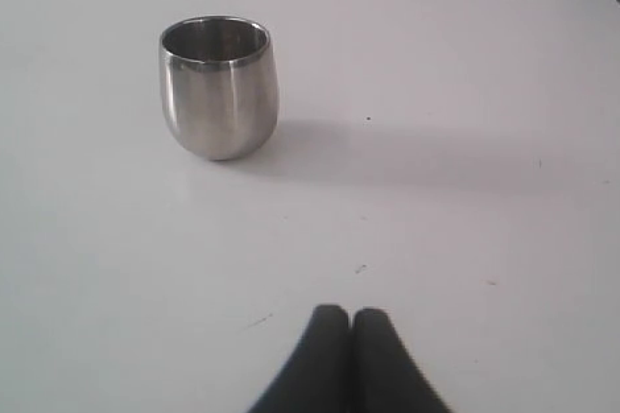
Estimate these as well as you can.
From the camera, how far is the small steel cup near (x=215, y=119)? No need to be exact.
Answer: approximately 16 inches
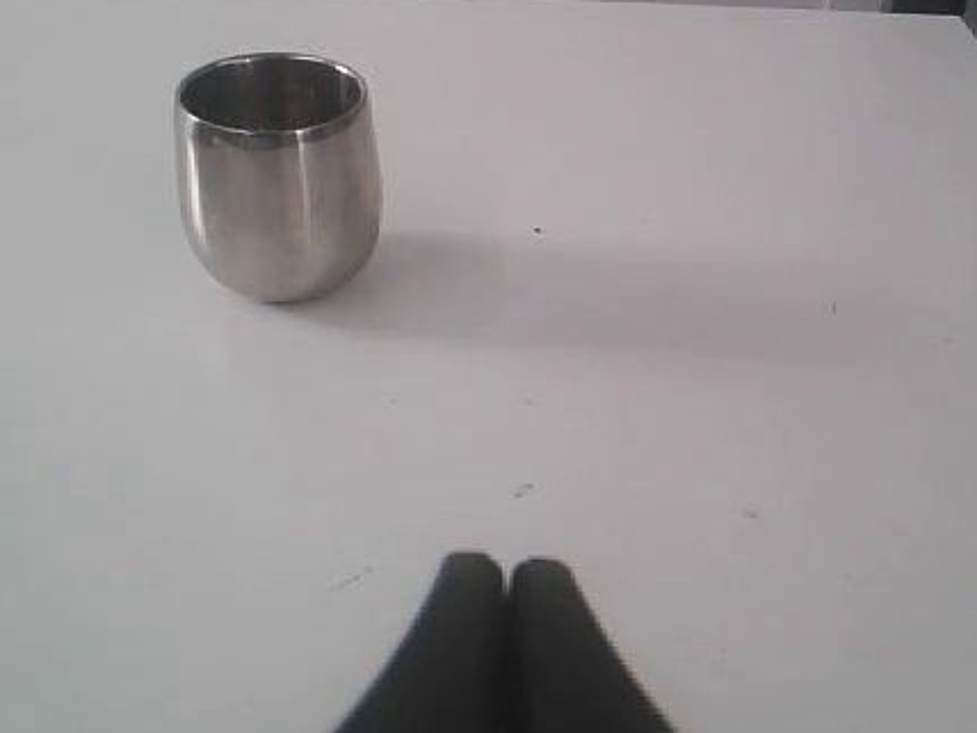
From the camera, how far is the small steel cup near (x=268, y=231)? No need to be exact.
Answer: approximately 16 inches
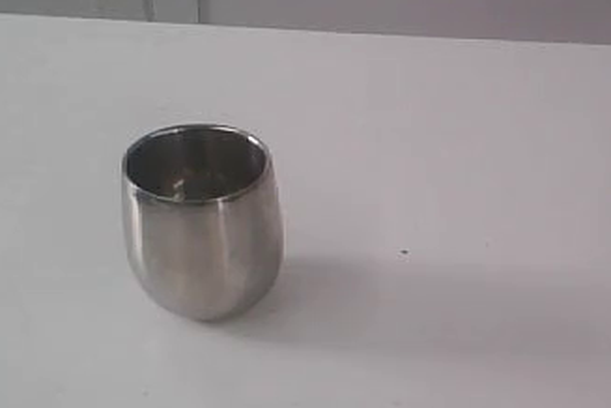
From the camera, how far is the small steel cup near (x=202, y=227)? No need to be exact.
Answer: approximately 16 inches
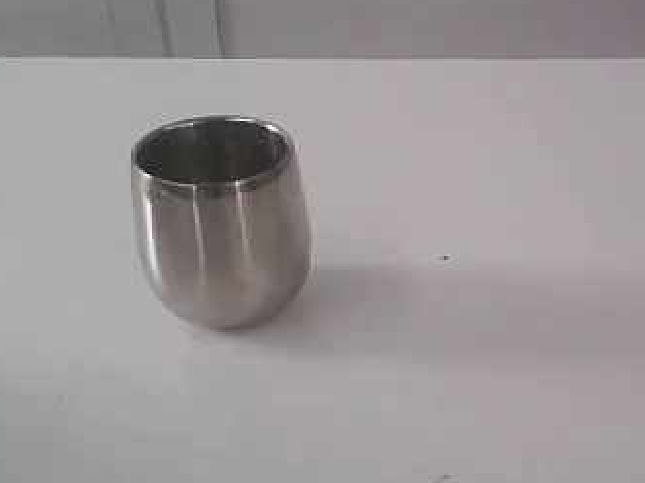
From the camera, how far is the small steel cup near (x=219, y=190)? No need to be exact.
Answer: approximately 15 inches
